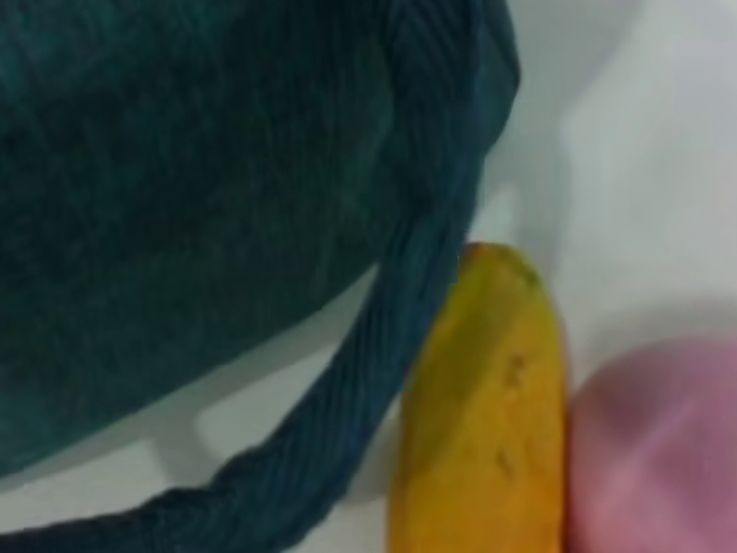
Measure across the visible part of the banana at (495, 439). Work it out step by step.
Real size ≈ 3.6 cm
Opposite edges: (400, 439), (566, 439)
Apparent size = 566 − 400 = 166 px
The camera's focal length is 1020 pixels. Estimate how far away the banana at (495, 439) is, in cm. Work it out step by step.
Distance from the camera = focal length × real size ÷ apparent size = 1020 × 3.6 ÷ 166 = 22.1 cm
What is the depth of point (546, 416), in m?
0.224
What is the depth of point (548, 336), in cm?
23.2
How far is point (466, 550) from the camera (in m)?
0.213
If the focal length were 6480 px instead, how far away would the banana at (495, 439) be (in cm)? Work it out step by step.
Distance from the camera = focal length × real size ÷ apparent size = 6480 × 3.6 ÷ 166 = 140.5 cm
